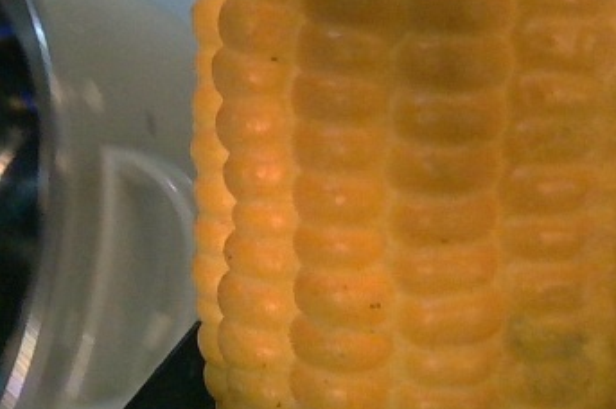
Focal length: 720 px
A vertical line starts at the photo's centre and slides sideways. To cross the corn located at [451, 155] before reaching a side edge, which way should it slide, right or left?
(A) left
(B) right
B
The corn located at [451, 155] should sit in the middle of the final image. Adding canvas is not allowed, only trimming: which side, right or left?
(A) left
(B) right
A
